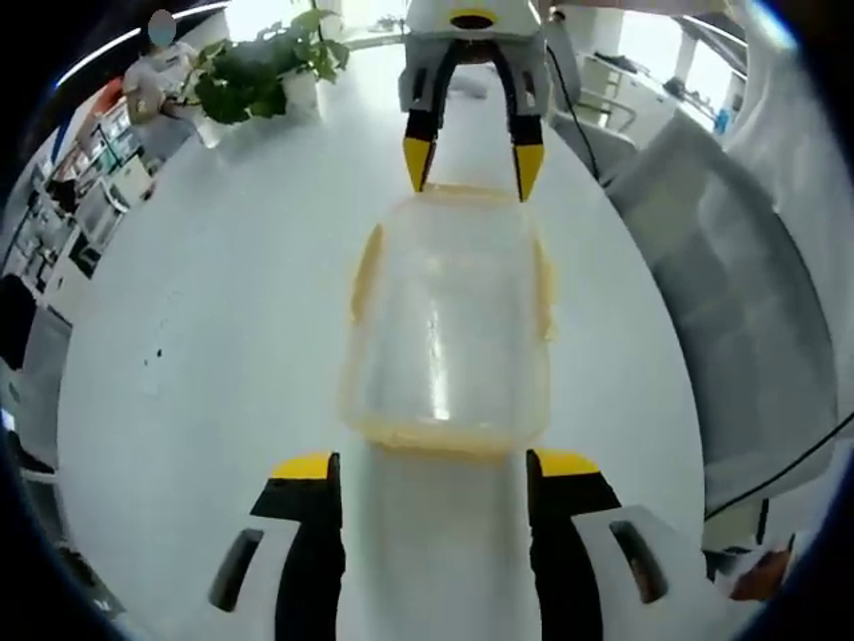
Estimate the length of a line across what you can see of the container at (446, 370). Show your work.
Real size ≈ 17.0 cm
Opposite edges: (352, 310), (550, 327)
Size in the image = √((550 − 352)² + (327 − 310)²) = 199 px
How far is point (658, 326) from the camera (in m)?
0.23
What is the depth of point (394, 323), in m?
0.23
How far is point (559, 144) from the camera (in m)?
0.38
